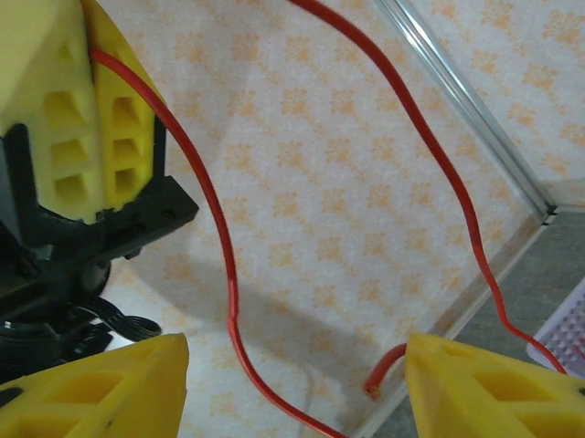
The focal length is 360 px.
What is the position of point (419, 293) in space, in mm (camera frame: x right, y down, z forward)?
(259, 163, 750)

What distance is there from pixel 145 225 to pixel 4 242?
0.158 feet

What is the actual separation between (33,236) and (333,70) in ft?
2.077

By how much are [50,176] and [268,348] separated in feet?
2.117

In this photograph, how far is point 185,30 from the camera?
59.2 centimetres

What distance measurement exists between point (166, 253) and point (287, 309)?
248mm

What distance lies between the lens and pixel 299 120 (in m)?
0.653

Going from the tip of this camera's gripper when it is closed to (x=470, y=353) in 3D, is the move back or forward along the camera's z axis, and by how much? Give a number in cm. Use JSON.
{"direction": "back", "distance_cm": 1.7}

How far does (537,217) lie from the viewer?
0.779 metres

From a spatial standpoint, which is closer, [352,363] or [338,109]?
[338,109]

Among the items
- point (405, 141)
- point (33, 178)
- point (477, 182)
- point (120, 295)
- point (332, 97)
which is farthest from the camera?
point (477, 182)

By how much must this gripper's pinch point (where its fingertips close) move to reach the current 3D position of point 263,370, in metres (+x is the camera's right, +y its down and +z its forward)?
(-0.063, 0.264, 0.597)

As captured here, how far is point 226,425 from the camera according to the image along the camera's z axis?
2.248ft

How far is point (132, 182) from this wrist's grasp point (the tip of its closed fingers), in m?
0.081

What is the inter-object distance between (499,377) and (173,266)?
61.3cm

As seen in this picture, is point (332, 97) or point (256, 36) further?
point (332, 97)

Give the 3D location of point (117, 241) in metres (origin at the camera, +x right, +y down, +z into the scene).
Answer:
(-0.073, 0.010, 0.145)

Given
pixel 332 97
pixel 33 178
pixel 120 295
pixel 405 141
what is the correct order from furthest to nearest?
pixel 405 141, pixel 332 97, pixel 120 295, pixel 33 178

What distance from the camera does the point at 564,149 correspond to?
0.639 metres

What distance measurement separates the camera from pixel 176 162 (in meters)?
0.520

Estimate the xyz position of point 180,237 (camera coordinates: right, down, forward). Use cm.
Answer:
(-19.8, 3.7, 61.0)

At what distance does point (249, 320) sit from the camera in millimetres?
673

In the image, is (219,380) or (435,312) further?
(435,312)

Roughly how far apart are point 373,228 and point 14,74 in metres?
0.666

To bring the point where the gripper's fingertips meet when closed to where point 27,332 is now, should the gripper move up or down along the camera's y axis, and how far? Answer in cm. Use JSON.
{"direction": "down", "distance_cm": 2.0}

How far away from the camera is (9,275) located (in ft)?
0.407

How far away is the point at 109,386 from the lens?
70mm
